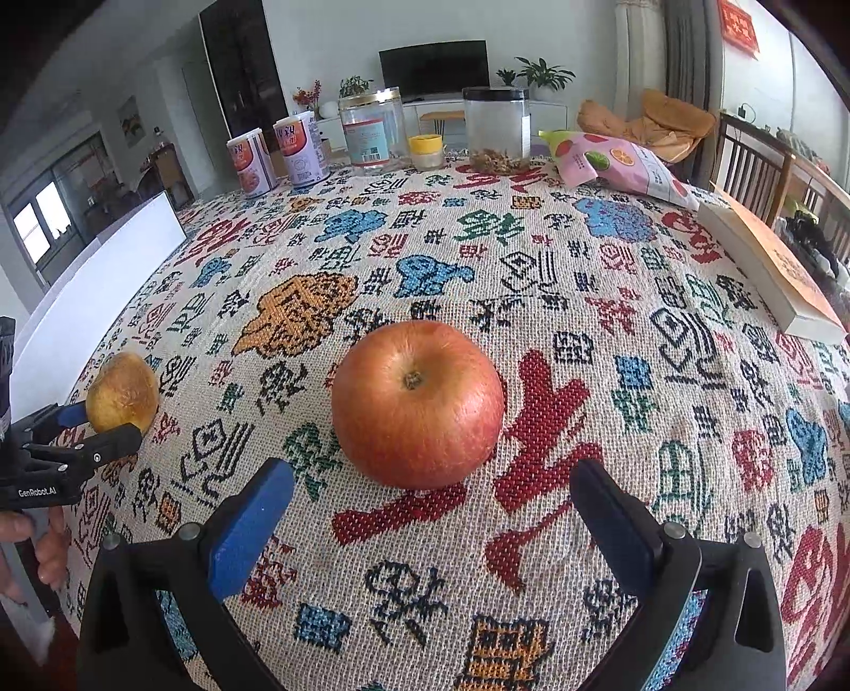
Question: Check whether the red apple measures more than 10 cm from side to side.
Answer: No.

